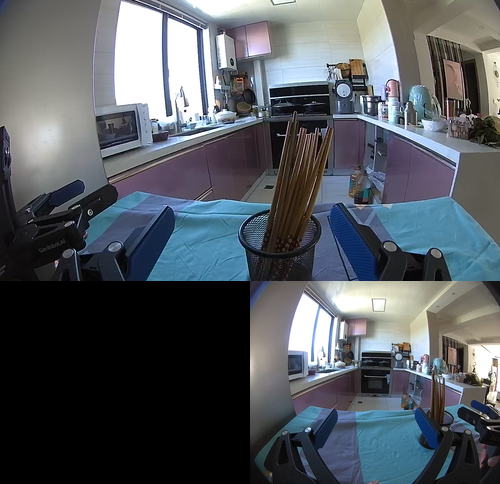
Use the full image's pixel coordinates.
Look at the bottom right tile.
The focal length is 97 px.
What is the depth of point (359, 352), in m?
2.873
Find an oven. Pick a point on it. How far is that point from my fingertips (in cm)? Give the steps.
Where the fingertips would meet: pixel (375, 407), depth ≈ 13.1 cm
Oven: pixel (375, 382), depth ≈ 254.4 cm
Forward = object depth - fingertip depth = 254.4 - 13.1 = 241.3 cm
Right of the fingertips ≈ 0.3 cm
Down from the fingertips ≈ -1.6 cm
Distance = √(forward² + right² + down²) = √(241.3² + 0.3² + (-1.6)²) = 241.3 cm
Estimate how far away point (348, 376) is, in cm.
180.1
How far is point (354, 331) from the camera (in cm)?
248.7
